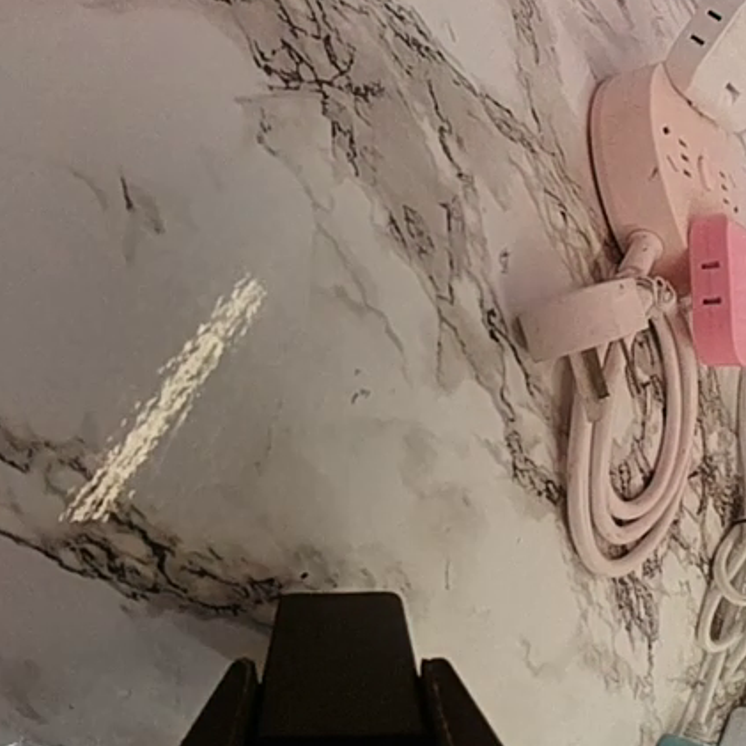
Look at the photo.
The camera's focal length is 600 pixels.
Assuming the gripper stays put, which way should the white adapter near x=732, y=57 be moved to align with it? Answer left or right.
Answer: left
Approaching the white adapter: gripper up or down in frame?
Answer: up
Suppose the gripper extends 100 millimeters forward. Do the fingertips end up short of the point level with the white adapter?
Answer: yes
